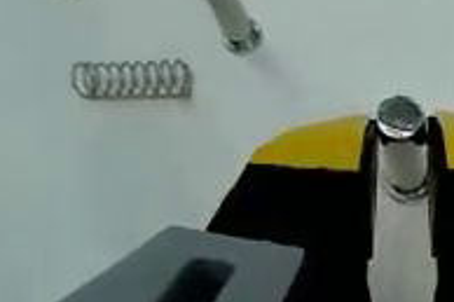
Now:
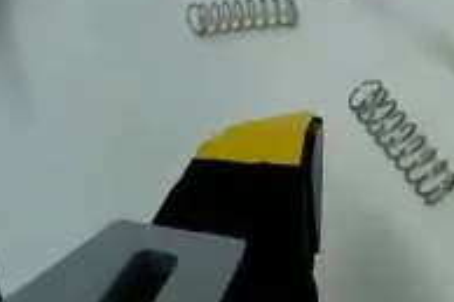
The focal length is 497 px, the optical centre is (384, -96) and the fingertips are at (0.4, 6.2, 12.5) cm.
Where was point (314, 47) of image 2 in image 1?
[209, 122]
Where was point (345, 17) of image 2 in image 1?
[244, 87]
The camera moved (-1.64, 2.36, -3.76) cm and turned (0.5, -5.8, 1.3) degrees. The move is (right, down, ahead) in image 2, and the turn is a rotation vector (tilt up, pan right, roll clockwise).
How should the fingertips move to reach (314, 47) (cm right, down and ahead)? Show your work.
In image 1: (209, 122)
Lens distortion: too large to triangulate
Depth by eye ~ 20.6 cm
Right of the camera ~ -3.0 cm
Down from the camera ~ 6.2 cm
Offset = (right, down, depth) - fingertips = (-3.0, 6.2, 20.6) - (0.4, 6.2, 12.5) = (-3.4, 0.0, 8.1) cm
Is that point where the fingertips would close? no
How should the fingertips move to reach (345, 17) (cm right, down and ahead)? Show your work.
In image 1: (244, 87)
Lens distortion: too large to triangulate
Depth by eye ~ 21.7 cm
Right of the camera = (x - centre x) * depth / focal length = (345 - 384) * 21.7 / 497 = -1.7 cm
Down from the camera = (y - centre y) * depth / focal length = (17 - (-96)) * 21.7 / 497 = 4.9 cm
Offset = (right, down, depth) - fingertips = (-1.7, 4.9, 21.7) - (0.4, 6.2, 12.5) = (-2.1, -1.3, 9.2) cm
Is that point where the fingertips would close? no
